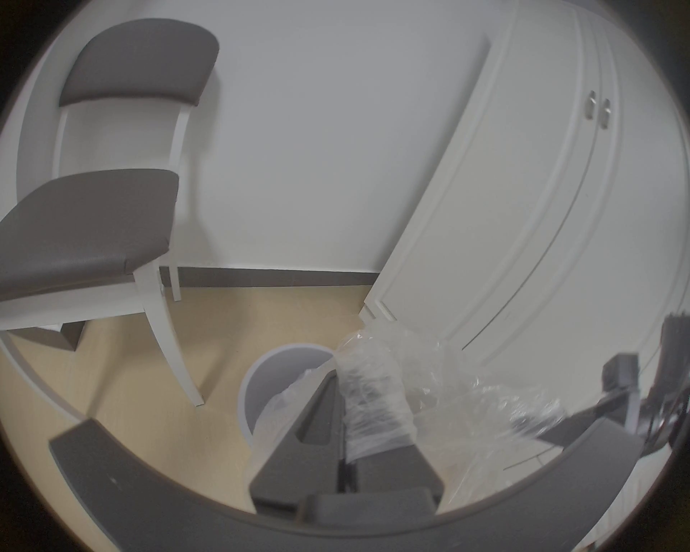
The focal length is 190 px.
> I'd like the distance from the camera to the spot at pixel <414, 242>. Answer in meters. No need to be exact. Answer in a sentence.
In this image, the depth of the spot at pixel <414, 242> is roughly 0.60 meters.
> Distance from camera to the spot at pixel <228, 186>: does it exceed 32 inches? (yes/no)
No
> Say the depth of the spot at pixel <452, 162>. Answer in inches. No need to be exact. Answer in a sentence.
Looking through the camera, the spot at pixel <452, 162> is about 18 inches away.
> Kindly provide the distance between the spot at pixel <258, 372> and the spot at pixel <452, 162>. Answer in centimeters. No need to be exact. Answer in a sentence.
The direct distance between the spot at pixel <258, 372> and the spot at pixel <452, 162> works out to 72 centimeters.
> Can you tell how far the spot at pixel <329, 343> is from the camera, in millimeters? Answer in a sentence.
The distance between the lens and the spot at pixel <329, 343> is 660 millimeters.
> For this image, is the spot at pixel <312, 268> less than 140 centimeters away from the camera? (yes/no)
Yes
